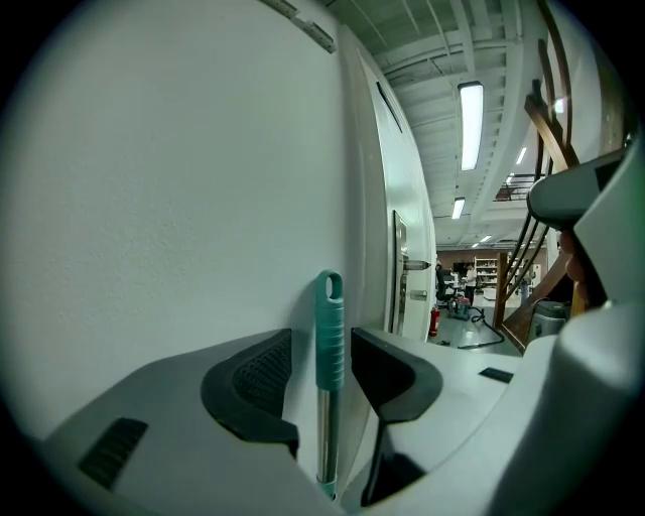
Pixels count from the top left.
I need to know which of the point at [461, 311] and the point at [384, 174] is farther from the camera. the point at [461, 311]
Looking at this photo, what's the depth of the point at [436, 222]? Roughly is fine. Approximately 15 feet.
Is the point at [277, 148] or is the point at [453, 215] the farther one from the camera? The point at [453, 215] is deeper.
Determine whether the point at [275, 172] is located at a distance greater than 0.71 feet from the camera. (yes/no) No
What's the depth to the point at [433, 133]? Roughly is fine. Roughly 4 feet from the viewpoint.
